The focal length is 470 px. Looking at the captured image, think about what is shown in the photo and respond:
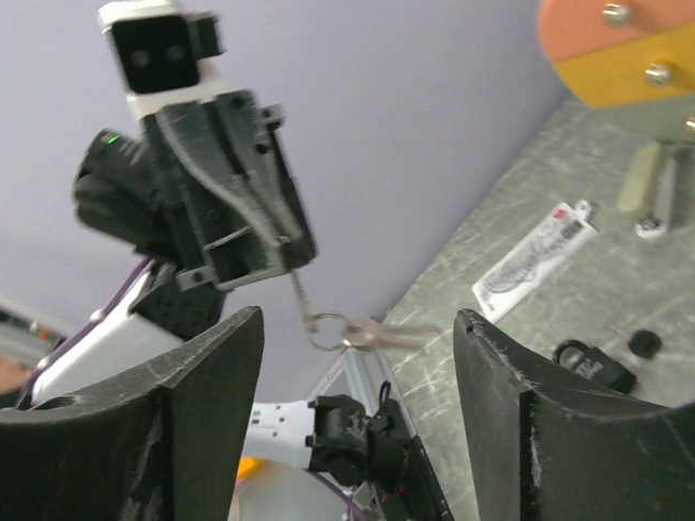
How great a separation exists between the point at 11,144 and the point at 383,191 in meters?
0.535

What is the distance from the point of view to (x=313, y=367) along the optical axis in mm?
897

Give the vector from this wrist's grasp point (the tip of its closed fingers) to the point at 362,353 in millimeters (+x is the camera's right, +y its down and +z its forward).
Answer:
(23, 148, 694)

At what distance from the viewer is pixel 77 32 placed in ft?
2.051

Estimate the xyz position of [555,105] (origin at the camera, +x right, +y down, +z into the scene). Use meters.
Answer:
(0.338, -0.252, 0.742)

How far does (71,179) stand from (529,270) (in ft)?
2.174

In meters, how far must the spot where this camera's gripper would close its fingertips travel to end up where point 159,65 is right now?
0.199

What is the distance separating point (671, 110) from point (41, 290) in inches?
35.42

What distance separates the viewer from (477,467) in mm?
113

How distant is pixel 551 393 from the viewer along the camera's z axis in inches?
2.95

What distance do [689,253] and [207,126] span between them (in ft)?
1.492

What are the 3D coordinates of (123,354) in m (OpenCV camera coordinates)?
(-0.194, 0.081, 0.420)

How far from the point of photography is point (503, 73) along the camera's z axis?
0.710 m

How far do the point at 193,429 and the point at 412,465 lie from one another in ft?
1.843

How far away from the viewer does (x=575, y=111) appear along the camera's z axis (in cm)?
68.6

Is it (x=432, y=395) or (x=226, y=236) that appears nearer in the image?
(x=226, y=236)

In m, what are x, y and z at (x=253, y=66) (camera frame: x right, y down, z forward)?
(-0.129, -0.267, 0.657)

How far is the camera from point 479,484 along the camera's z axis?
0.370ft

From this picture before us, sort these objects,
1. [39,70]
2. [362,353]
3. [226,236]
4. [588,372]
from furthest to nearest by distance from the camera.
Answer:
[362,353], [39,70], [588,372], [226,236]

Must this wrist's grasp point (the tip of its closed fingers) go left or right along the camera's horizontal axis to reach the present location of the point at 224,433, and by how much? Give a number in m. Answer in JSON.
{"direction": "left", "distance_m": 0.033}

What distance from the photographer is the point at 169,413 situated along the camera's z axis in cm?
8.4

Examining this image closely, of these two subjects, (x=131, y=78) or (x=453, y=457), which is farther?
(x=453, y=457)

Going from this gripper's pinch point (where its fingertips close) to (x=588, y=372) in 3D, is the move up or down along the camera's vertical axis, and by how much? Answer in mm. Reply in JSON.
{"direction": "down", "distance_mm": 90}

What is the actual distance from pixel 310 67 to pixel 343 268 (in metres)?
0.326

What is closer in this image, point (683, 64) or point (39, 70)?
point (683, 64)

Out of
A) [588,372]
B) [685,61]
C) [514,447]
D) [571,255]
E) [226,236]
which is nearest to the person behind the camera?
[514,447]

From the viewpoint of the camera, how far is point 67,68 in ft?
2.109
